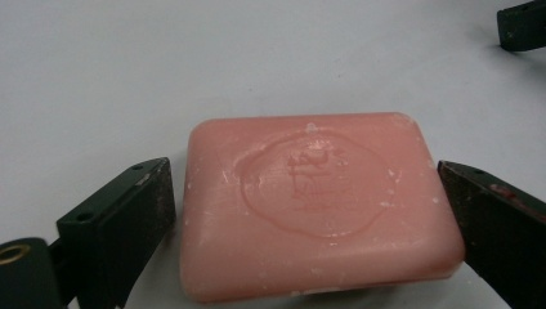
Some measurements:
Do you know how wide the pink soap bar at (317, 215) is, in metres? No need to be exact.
I'd put it at 0.05 m.
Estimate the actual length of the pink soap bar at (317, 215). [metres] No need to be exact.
Somewhere around 0.07 m.
